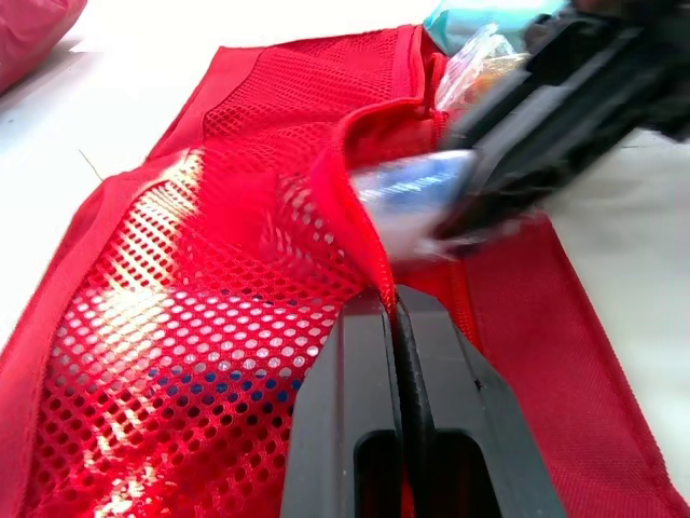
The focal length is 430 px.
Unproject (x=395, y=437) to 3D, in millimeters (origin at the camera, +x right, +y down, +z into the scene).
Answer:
(6, 24, 57)

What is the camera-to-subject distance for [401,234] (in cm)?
12.6

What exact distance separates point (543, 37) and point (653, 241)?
73 millimetres

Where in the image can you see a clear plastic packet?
(480, 60)

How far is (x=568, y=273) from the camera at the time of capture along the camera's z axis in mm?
129

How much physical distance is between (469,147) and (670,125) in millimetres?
58

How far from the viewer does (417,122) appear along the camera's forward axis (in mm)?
168

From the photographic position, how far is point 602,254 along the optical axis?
5.24 inches

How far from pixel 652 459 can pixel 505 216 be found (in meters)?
0.072

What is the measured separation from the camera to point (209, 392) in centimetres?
10.0

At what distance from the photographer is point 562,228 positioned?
0.141 meters

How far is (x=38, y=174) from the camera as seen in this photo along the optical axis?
0.232 meters

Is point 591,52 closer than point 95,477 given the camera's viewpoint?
No

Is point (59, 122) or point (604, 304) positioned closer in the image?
point (604, 304)

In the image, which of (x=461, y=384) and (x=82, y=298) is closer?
(x=461, y=384)

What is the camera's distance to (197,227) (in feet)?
0.486

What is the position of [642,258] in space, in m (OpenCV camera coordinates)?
(0.092, 0.000, 0.130)

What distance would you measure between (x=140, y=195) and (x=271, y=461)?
0.124 meters
